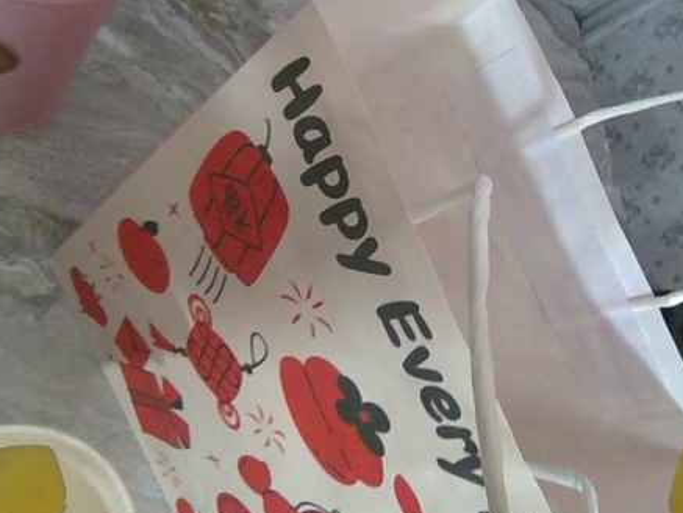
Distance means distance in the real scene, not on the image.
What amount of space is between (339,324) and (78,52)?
0.736 ft

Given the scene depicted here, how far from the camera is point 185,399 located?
0.302 meters

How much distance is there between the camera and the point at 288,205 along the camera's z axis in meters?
0.195

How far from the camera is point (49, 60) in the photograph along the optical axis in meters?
0.306

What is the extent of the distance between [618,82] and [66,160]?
81.9 cm

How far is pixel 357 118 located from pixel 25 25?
19.0cm

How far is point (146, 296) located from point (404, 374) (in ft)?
0.504

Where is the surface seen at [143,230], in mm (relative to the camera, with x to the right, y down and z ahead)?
(-87, -11, 271)

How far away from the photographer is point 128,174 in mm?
406

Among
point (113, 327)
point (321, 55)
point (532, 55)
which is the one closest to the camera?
point (321, 55)

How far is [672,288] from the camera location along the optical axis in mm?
828

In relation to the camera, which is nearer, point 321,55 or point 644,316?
point 321,55

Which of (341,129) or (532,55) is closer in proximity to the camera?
(341,129)

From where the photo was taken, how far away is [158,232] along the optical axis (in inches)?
10.32

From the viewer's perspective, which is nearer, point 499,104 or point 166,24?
point 499,104

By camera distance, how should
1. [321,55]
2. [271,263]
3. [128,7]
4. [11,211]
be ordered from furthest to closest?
[128,7] > [11,211] > [271,263] > [321,55]

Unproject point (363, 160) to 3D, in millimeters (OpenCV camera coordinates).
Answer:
(6, -26, 167)

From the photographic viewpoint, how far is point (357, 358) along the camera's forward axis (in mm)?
200

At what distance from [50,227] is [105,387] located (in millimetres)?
100

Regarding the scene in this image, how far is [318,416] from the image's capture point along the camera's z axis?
23.1cm

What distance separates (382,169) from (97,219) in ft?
0.610

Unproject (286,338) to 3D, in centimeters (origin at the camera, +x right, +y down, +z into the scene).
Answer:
(-2.0, 3.0, 22.5)

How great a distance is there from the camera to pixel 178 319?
278 millimetres
